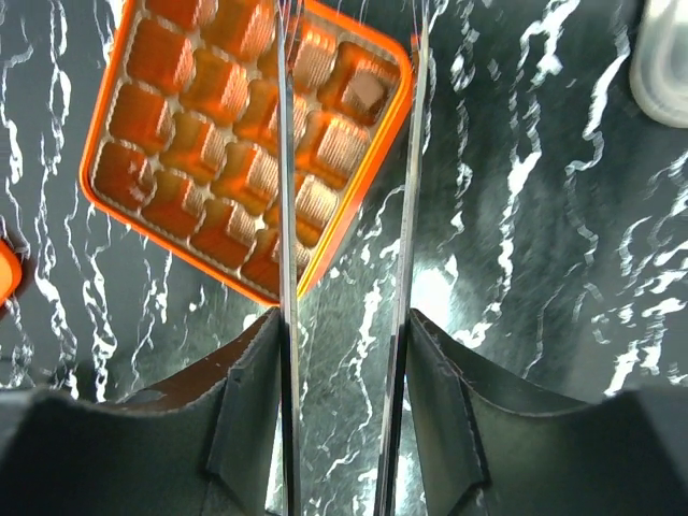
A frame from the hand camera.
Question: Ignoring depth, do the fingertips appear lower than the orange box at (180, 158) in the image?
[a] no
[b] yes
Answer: b

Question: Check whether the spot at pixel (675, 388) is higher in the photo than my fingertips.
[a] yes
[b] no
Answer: b

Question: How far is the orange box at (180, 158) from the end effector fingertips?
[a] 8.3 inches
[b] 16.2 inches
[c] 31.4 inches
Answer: a

